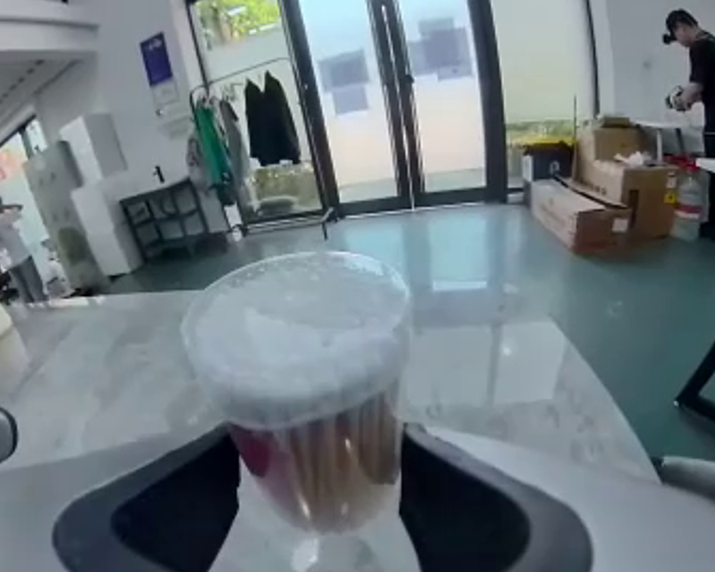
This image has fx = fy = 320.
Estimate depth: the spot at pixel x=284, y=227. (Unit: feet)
10.0

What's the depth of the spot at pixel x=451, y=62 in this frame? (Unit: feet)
7.4

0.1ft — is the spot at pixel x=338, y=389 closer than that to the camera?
no

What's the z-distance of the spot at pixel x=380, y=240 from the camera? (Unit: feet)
7.8

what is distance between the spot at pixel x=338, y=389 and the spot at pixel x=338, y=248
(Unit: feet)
7.7

